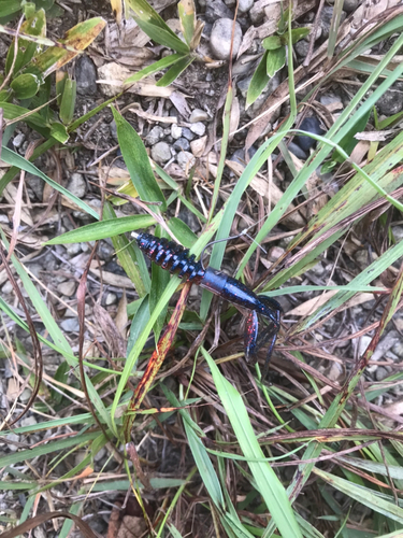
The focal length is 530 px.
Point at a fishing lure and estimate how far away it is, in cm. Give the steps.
Location: (220, 288)
Opposite edges: (133, 231), (276, 337)
Span in the image = √((276 − 133)² + (337 − 231)²) = 178 px
Actual span ≈ 8.5 cm
Distance = focal length × actual span ÷ span in the image = 530 × 8.5 ÷ 178 = 25.3 cm
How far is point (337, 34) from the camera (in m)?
0.270
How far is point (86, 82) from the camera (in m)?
0.278
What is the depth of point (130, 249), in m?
0.275
